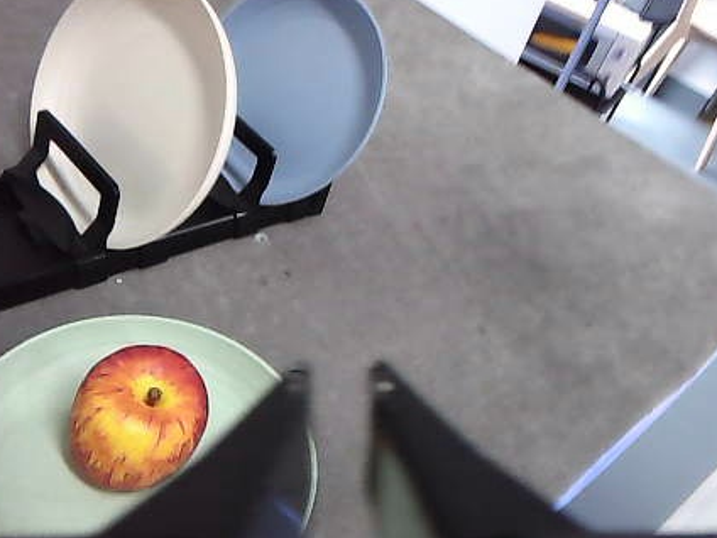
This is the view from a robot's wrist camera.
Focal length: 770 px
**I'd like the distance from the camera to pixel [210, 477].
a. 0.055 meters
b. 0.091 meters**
b.

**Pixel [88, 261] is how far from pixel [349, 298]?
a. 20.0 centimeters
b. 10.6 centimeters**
a.

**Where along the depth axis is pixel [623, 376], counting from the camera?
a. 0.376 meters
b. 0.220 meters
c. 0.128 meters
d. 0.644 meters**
d.

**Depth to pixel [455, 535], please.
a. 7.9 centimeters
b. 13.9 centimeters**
a.

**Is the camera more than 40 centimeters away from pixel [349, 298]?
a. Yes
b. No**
a.

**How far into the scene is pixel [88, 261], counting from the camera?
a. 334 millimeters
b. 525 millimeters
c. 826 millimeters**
b.

